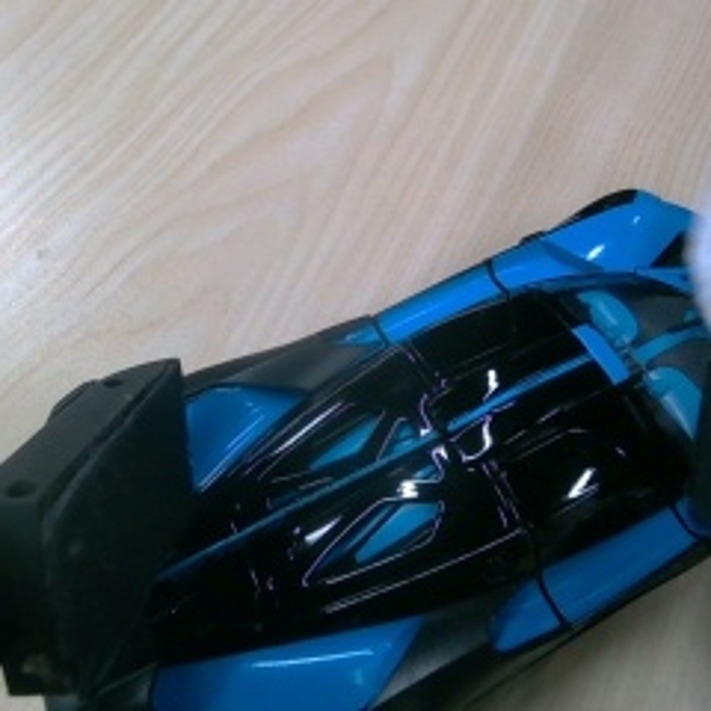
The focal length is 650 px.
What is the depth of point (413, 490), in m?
0.09
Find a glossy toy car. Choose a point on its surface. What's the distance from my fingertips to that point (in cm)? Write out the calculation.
Where the fingertips would meet: at (434, 398), depth ≈ 11.4 cm
Glossy toy car: at (442, 466), depth ≈ 9.3 cm
Ahead = object depth - fingertip depth = 9.3 - 11.4 = -2.1 cm
Right of the fingertips ≈ -0.1 cm
Down from the fingertips ≈ 0.9 cm
Straight-line distance = √(ahead² + right² + down²) = √((-2.1)² + (-0.1)² + 0.9²) = 2.3 cm
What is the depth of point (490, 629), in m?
0.09
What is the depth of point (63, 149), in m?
0.17
